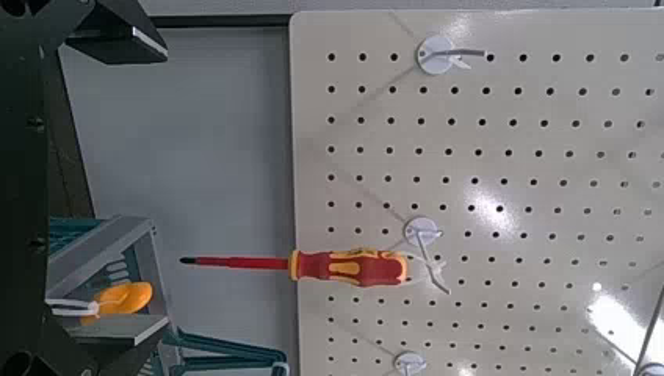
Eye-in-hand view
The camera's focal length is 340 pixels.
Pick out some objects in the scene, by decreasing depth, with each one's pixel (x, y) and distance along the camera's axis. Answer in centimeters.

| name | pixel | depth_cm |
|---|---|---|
| white pegboard hook | [420, 232] | 35.5 |
| white pegboard | [533, 140] | 32.3 |
| white pegboard hook | [436, 54] | 30.4 |
| orange handled tool | [360, 267] | 28.2 |

